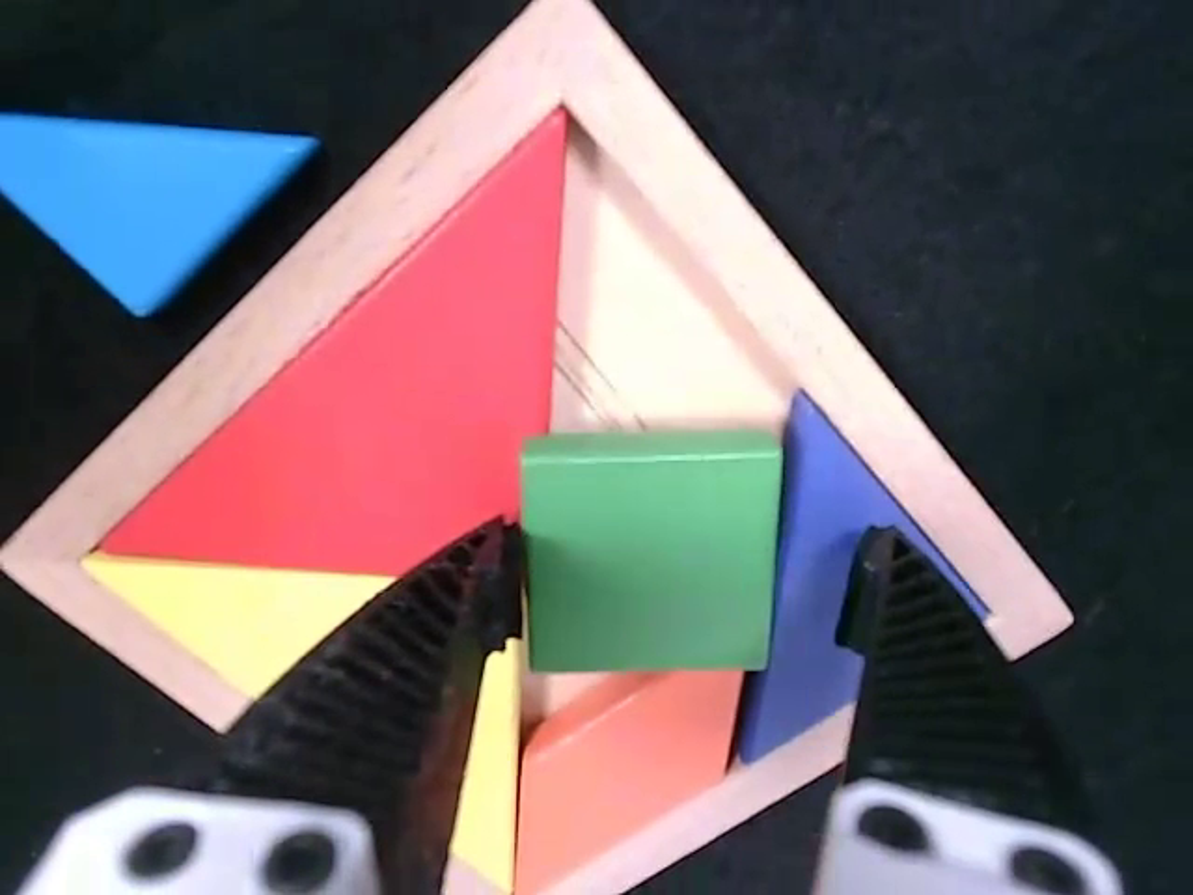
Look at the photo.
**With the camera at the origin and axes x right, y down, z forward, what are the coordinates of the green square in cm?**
(1.0, 1.4, 12.4)

